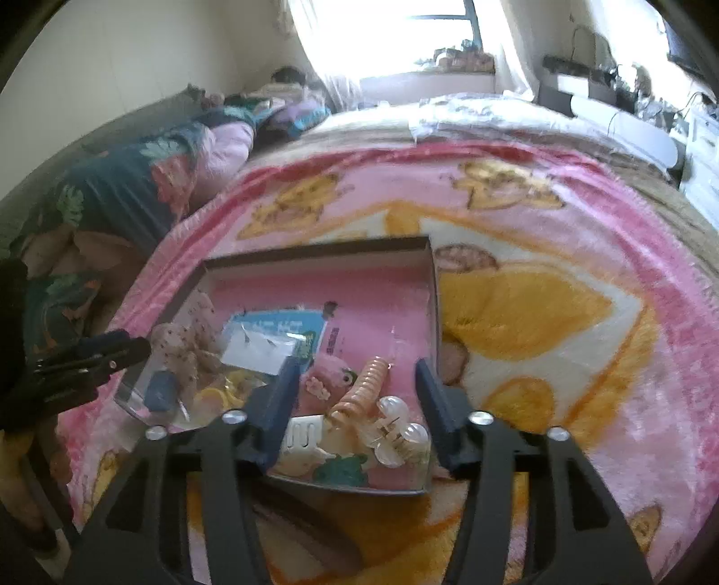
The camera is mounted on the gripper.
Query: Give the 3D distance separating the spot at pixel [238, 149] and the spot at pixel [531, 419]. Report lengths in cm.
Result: Roughly 101.4 cm.
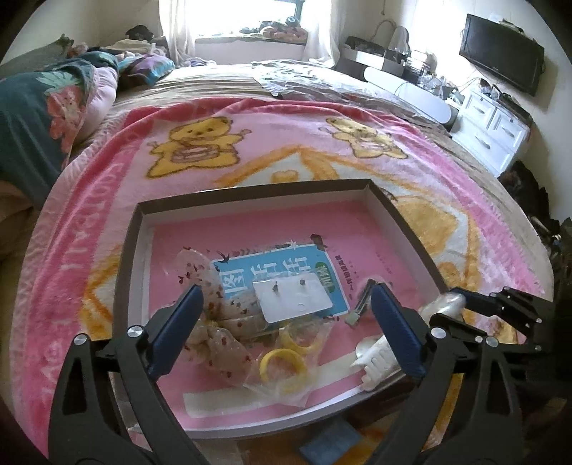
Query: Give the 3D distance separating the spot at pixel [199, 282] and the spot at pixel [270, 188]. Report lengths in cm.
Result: Roughly 13.9 cm.
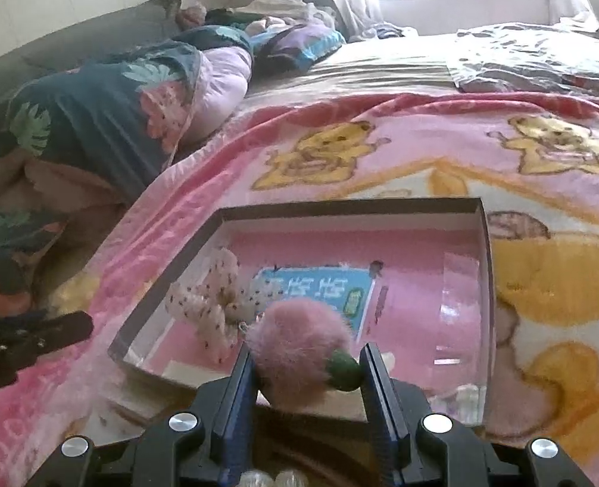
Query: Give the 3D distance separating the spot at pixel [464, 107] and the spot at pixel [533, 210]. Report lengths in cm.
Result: Roughly 31.5 cm.
